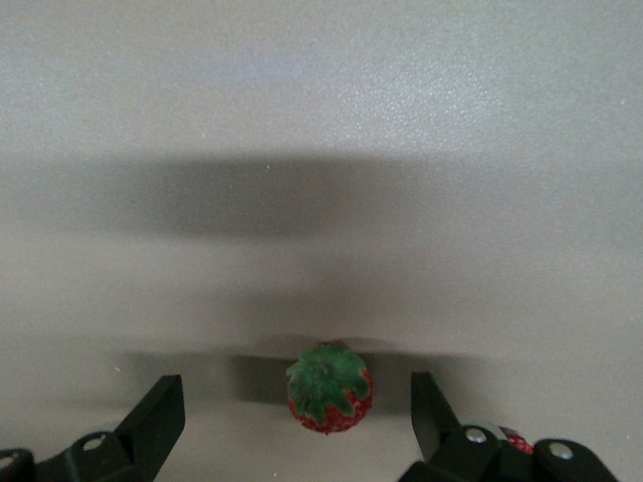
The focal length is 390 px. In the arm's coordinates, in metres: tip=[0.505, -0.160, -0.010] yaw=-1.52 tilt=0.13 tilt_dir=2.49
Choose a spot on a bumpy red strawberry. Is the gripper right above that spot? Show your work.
Bumpy red strawberry: at (329, 384)
Spot straight below the gripper: (298, 384)
Offset right in the image ≈ 0.015 m
Offset up in the image ≈ 0.010 m
Image right, in the arm's axes = (cos(yaw), sin(yaw)) = (cos(-1.52), sin(-1.52)) = (0.051, -0.999)
Image up, in the arm's axes = (-sin(yaw), cos(yaw)) = (0.999, 0.051)
Move = offset right * image right + offset up * image up = 0.015 * (0.051, -0.999) + 0.010 * (0.999, 0.051) = (0.011, -0.014) m
Goal = tip + move = (0.505, -0.160) + (0.011, -0.014) = (0.516, -0.174) m
Distance to move = sqrt(0.011^2 + (-0.014)^2) = 0.018 m
Lined up (within 0.02 m)? 0.018 < 0.02, so yes
